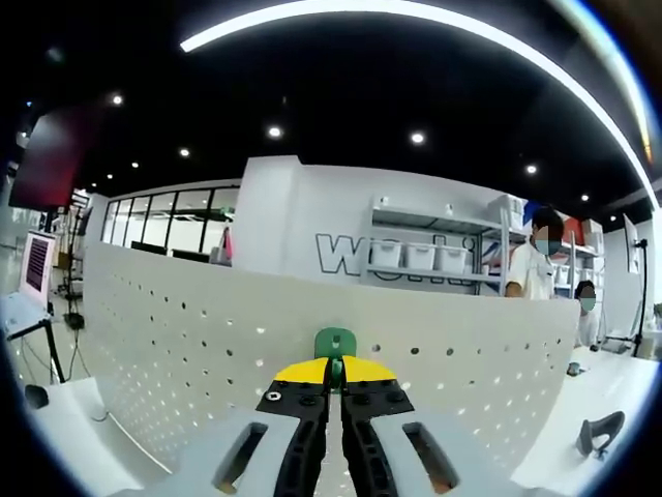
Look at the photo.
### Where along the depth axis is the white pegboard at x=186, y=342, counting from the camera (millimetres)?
About 145mm.

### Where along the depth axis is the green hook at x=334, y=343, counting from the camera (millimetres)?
About 122mm.

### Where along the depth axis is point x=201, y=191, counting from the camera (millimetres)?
About 3455mm.

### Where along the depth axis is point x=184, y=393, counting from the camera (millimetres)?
About 141mm.

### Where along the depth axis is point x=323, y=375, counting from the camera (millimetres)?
About 89mm.

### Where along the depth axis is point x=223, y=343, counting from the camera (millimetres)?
About 140mm.

